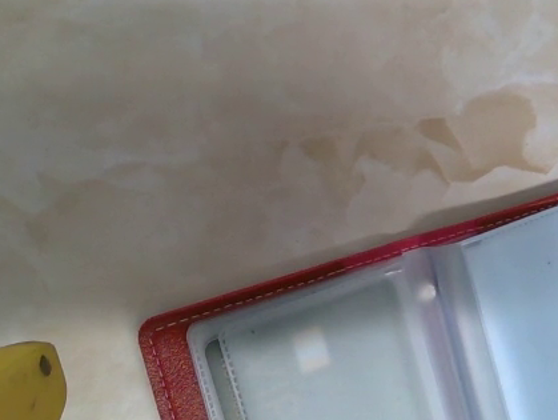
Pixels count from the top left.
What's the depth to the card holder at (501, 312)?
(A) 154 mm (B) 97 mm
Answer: A
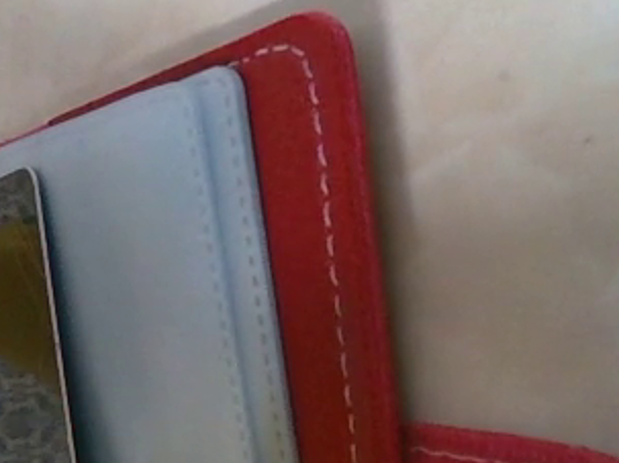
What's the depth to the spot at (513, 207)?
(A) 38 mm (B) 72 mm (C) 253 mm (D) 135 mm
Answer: B
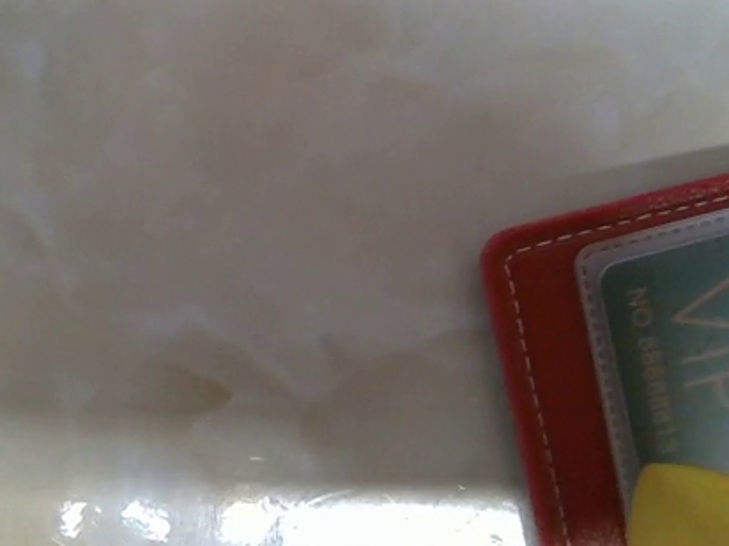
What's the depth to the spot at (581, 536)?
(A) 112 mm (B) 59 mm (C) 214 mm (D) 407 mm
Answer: A
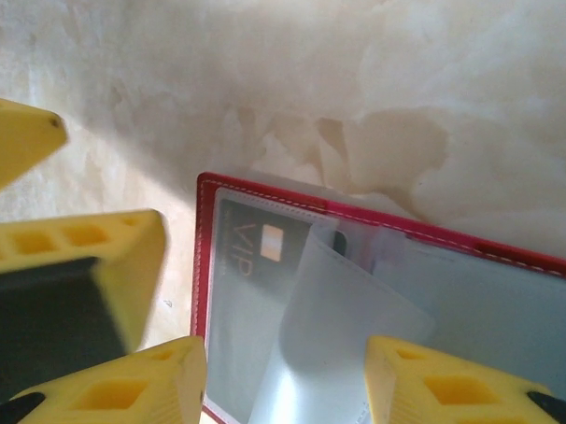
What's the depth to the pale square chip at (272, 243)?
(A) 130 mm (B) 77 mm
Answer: A
